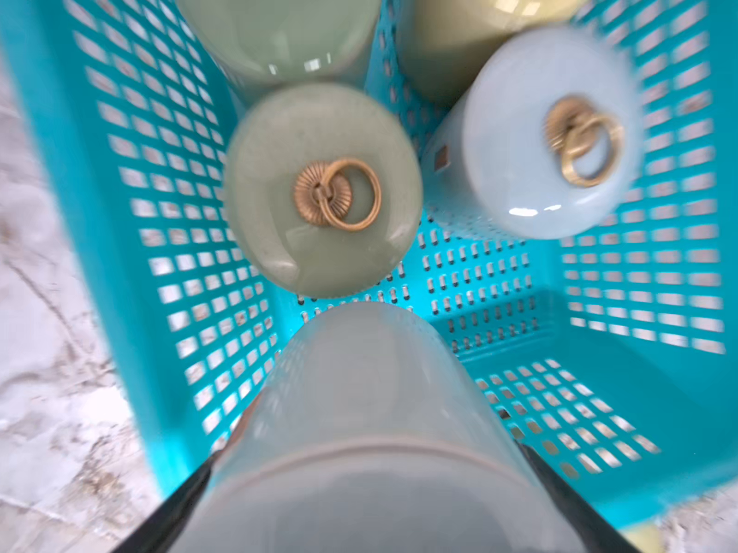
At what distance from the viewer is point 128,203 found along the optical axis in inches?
4.50

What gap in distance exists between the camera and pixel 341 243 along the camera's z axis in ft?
0.39

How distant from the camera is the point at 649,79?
0.470 ft

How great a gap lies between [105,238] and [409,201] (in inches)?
4.19

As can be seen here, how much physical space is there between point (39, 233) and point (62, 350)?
0.07 m

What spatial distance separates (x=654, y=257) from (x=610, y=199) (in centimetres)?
6.0

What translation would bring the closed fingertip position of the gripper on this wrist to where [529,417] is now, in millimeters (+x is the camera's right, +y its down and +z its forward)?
(94, 25, 87)

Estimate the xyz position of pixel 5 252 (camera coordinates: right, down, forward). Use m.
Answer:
(-0.227, -0.014, 0.197)

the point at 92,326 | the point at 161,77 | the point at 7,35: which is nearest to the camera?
the point at 7,35

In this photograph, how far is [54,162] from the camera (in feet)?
0.33

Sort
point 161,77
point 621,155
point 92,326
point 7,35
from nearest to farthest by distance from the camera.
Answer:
point 7,35 < point 621,155 < point 161,77 < point 92,326

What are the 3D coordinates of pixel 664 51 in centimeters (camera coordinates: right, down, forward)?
(12.8, -9.1, 13.6)

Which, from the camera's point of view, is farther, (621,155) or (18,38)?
(621,155)

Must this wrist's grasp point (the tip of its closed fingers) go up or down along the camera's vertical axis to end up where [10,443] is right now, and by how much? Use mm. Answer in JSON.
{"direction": "down", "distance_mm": 51}

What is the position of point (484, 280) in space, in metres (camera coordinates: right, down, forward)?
(0.082, 0.003, 0.220)

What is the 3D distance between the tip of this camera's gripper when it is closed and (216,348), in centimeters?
9.0

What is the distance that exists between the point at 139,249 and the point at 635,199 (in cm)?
22.9

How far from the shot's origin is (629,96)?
0.410 feet

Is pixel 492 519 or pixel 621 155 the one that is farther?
pixel 621 155

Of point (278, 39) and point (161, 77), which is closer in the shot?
point (278, 39)

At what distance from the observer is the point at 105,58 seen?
0.12m

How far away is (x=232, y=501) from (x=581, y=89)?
0.17 metres

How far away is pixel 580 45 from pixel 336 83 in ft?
0.32

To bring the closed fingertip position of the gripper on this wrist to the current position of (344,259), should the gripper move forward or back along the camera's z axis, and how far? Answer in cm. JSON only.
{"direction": "forward", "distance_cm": 2.7}

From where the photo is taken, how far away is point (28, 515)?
0.699ft

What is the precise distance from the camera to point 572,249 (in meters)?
0.20

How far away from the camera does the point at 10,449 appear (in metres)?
0.21
